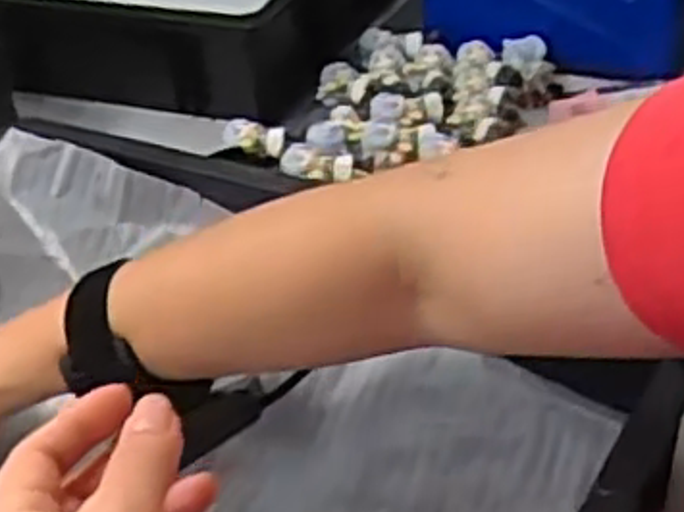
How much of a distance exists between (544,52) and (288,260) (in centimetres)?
41.2

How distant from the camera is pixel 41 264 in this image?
635 mm

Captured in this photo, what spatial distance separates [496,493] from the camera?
1.646 ft

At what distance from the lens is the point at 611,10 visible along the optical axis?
767mm

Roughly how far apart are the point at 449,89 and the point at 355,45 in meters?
0.091

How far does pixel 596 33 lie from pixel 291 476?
1.337 ft

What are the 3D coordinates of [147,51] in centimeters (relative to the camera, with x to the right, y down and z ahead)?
(-14.0, -14.7, 81.9)

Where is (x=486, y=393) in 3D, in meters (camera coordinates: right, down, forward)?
(0.068, 0.064, 0.516)

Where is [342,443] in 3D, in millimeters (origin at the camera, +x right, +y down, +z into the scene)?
(0, 93, 544)

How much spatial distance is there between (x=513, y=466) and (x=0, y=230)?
334 mm

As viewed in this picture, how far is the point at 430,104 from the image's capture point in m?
0.774

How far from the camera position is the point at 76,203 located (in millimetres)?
644

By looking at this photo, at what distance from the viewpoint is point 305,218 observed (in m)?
0.444

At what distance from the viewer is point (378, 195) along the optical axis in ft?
1.391

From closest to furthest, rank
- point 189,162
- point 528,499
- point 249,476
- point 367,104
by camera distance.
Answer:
point 528,499
point 249,476
point 189,162
point 367,104

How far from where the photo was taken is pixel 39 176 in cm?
64.5

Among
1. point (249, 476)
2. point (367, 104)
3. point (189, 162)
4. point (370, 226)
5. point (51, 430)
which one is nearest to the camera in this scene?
point (51, 430)

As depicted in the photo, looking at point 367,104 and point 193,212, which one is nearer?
point 193,212

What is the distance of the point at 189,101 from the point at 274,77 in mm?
68

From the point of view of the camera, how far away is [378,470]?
0.528 metres

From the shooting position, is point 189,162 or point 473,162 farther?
point 189,162

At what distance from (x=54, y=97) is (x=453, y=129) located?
32.1cm

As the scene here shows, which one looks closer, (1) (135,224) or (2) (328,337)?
(2) (328,337)
